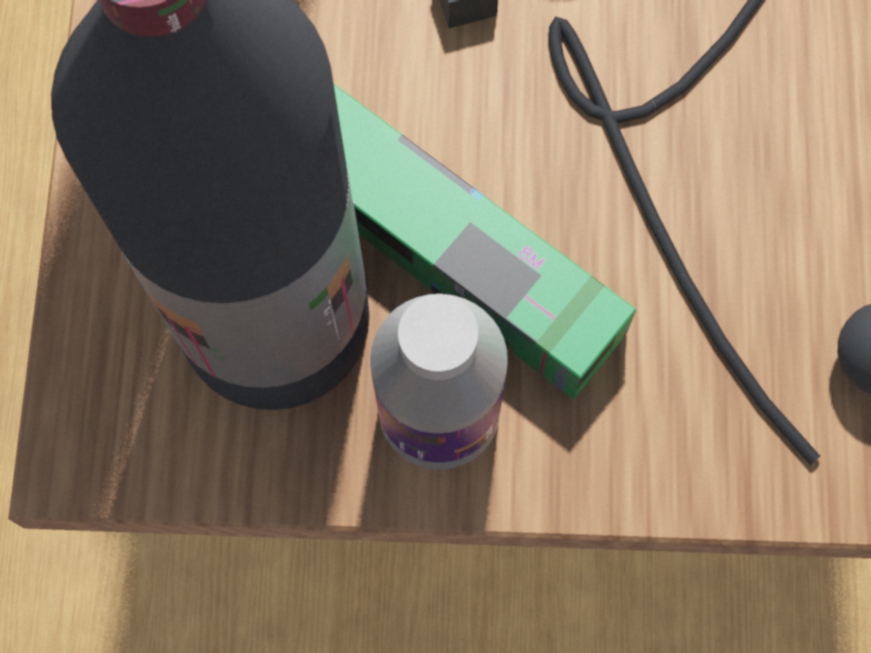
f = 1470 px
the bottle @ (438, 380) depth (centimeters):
56.2
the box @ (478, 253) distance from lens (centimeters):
64.8
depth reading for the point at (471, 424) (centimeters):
59.0
